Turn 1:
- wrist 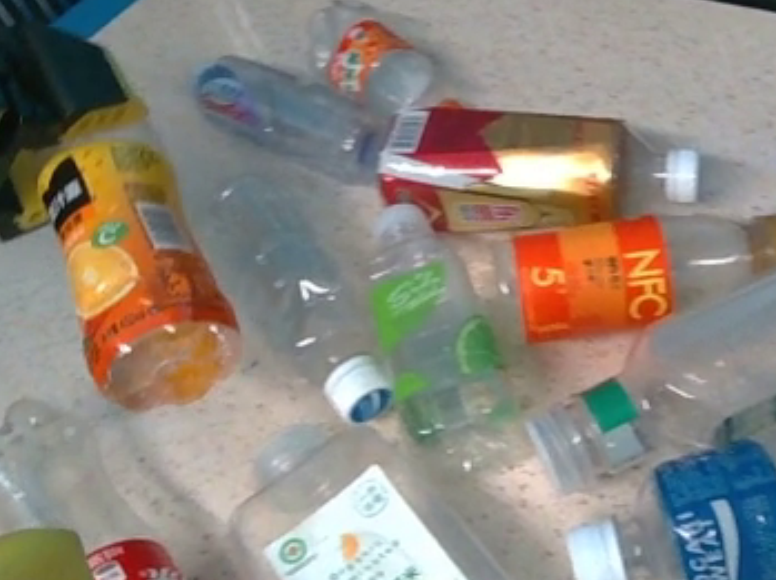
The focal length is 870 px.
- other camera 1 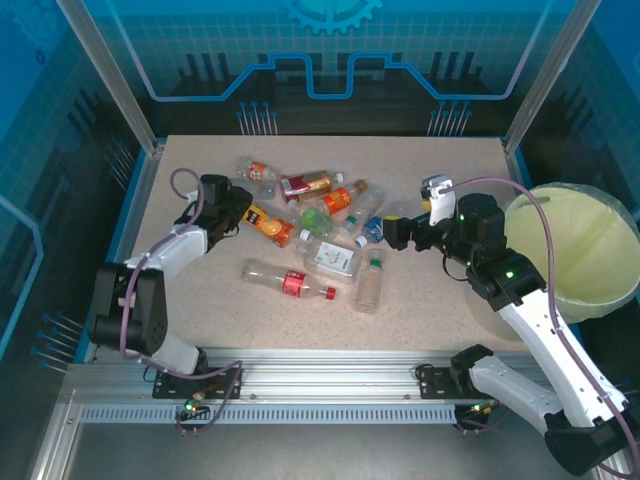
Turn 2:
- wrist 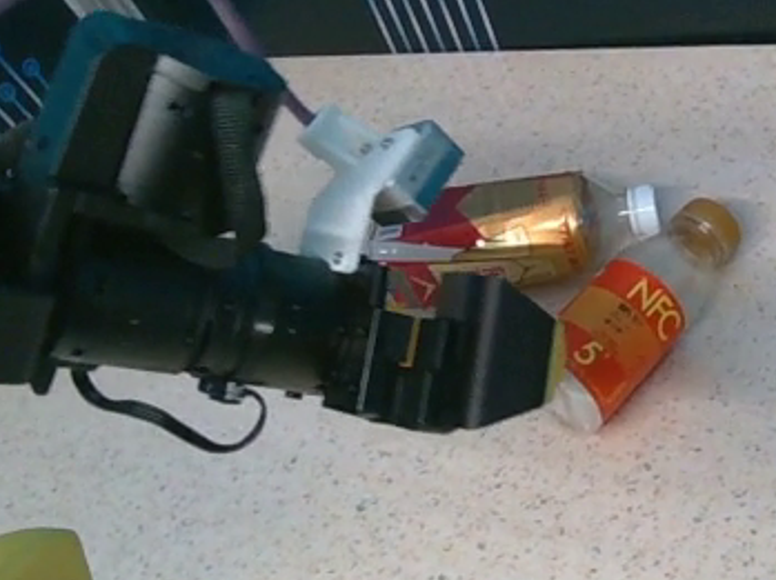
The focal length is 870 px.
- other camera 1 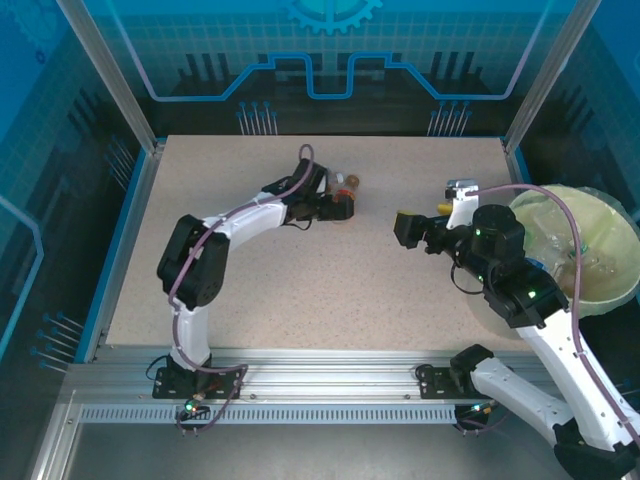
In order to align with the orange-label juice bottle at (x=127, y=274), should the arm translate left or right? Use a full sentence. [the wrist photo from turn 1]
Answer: The orange-label juice bottle at (x=127, y=274) is positioned to the gripper's left.
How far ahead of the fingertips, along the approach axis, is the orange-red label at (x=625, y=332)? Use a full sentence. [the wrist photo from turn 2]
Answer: Ignoring sideways offset, the orange-red label at (x=625, y=332) is ahead of the fingertips along the approach axis by 32.6 cm.
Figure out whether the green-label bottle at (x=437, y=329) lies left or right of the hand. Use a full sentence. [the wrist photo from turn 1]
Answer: The green-label bottle at (x=437, y=329) is positioned to the gripper's left.
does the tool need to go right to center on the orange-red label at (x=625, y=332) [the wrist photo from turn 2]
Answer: yes
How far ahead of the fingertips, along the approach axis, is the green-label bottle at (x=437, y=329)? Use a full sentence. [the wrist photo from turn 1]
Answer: The gripper's remaining advance to be level with the green-label bottle at (x=437, y=329) is 29.3 cm.
